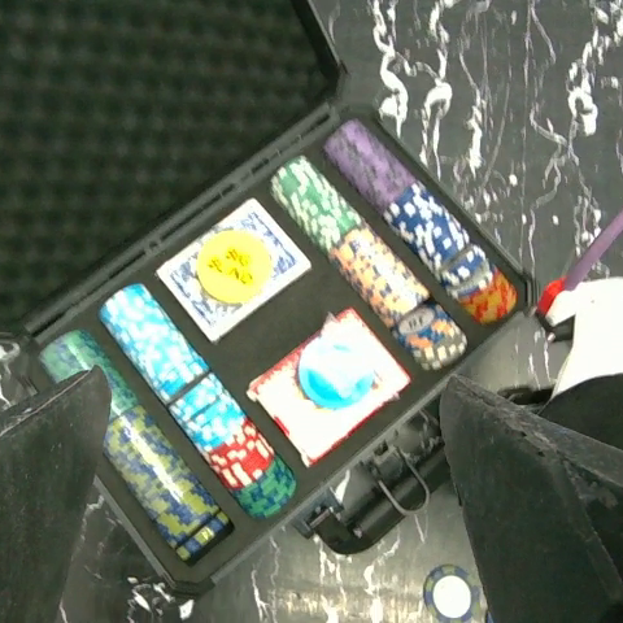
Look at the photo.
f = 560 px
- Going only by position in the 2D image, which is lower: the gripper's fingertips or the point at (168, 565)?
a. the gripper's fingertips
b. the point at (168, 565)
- b.
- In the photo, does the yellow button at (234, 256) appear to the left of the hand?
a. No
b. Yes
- b.
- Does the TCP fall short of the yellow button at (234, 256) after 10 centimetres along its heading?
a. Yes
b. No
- a.
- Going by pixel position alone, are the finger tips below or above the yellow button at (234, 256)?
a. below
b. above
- a.
